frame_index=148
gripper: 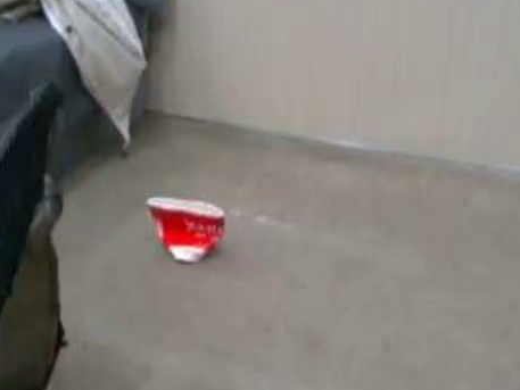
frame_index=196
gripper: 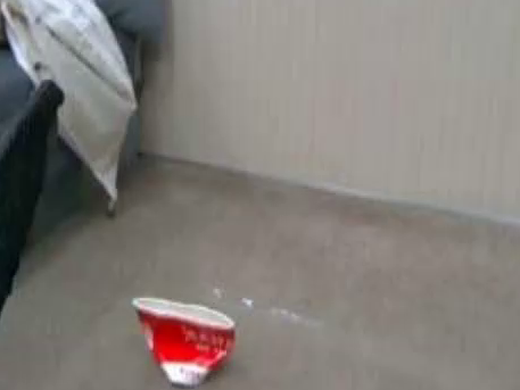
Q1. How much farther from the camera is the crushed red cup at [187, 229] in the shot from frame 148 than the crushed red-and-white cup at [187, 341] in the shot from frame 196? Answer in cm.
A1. 24.8

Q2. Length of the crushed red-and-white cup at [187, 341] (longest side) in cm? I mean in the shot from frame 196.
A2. 13.1

